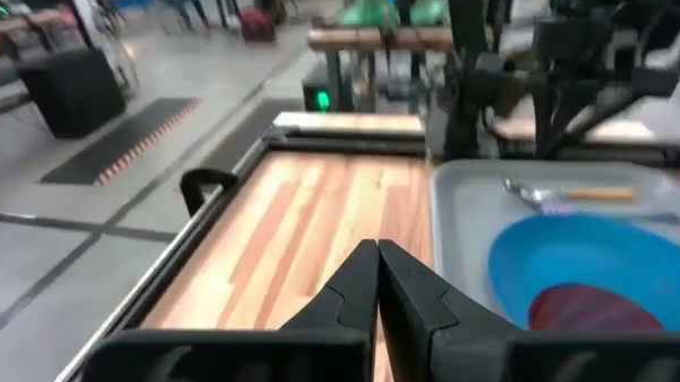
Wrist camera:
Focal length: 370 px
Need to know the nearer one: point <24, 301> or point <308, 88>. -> point <24, 301>
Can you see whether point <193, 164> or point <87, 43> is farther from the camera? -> point <87, 43>
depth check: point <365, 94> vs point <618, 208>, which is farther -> point <365, 94>
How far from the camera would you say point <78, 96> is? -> 9.3 ft
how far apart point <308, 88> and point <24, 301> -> 5.6 ft
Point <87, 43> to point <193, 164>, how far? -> 7.7 ft
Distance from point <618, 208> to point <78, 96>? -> 11.3 ft
